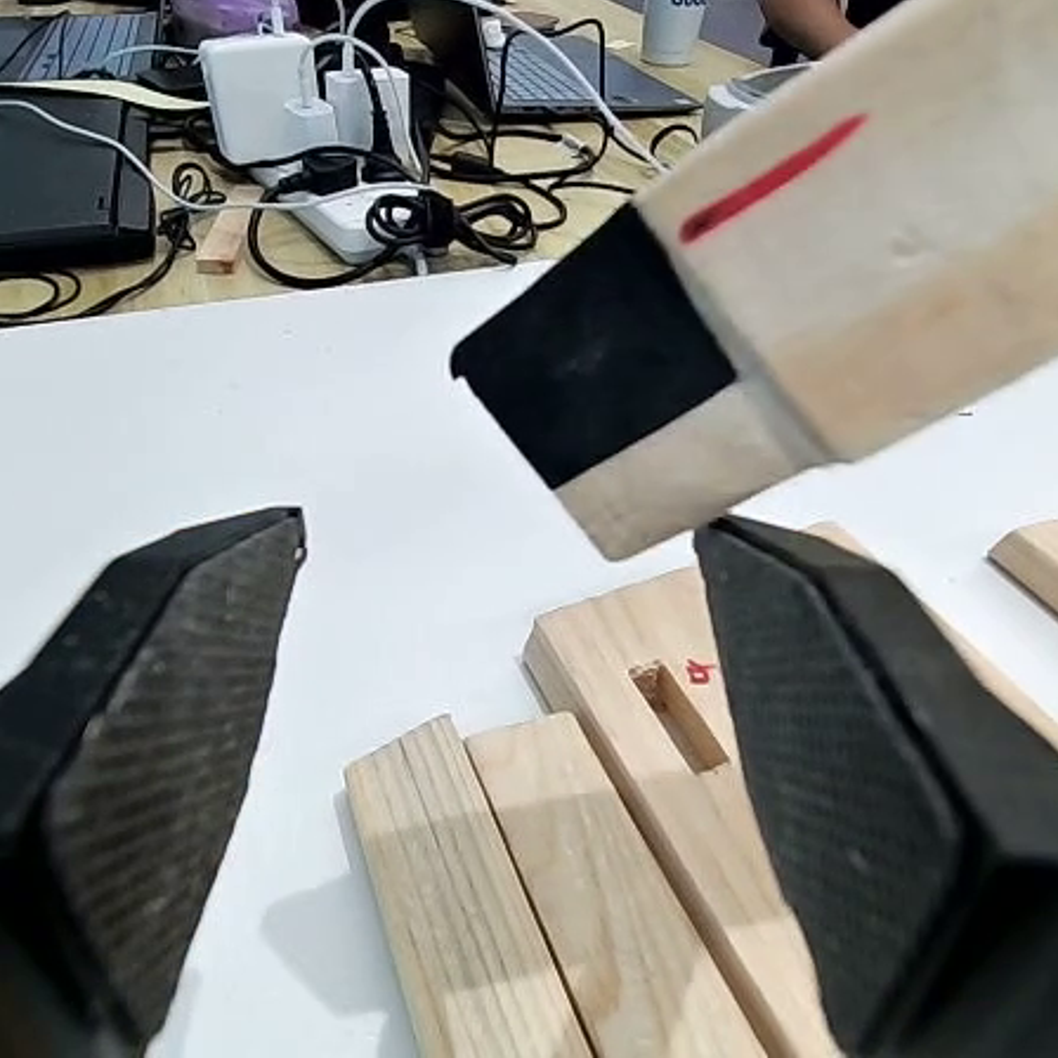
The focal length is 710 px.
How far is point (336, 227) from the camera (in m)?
0.480
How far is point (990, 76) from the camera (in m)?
0.067
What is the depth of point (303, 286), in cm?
47.2
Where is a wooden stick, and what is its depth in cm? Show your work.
Pixel: (482, 985)
Opposite edges: (388, 939), (519, 885)
Size in pixels = √((519 - 388)² + (939 - 885)²) = 142 px
Physical size ≈ 3.4 cm
Depth = focal length · physical size / size in pixels = 710 · 3.4 / 142 = 17.0 cm
